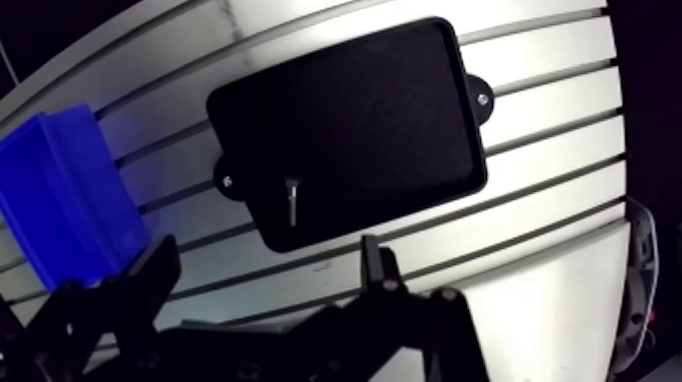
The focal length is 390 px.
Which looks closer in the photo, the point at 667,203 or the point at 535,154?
the point at 535,154

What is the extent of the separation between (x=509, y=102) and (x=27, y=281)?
0.584m

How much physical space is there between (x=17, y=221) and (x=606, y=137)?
568mm

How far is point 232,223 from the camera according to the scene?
346 millimetres

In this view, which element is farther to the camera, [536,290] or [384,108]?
[536,290]

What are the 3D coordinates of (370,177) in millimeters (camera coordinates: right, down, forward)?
(28, -20, 326)

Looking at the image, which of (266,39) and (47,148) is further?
(47,148)

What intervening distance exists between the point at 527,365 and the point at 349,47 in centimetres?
42.2

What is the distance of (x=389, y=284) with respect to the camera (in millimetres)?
124

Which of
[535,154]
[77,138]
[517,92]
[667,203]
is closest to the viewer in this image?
[77,138]

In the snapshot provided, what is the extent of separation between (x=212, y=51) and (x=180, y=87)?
0.042m

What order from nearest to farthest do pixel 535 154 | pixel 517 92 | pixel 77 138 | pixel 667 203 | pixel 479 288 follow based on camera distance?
1. pixel 77 138
2. pixel 517 92
3. pixel 535 154
4. pixel 479 288
5. pixel 667 203

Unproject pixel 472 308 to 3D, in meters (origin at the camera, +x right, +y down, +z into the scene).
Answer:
(0.142, 0.112, 0.381)

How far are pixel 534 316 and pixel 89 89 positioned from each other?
0.514m

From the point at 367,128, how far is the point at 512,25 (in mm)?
156

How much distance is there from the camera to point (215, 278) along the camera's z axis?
36.9cm

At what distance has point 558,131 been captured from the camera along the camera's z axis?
0.319 m

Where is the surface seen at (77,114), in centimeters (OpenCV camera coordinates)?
(-22.4, -7.5, 27.6)

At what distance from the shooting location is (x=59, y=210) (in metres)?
0.330

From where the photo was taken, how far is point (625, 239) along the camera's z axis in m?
0.347

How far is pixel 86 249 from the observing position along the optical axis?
352mm

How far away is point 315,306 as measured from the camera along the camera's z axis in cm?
38.7

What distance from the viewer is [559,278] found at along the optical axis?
14.46 inches
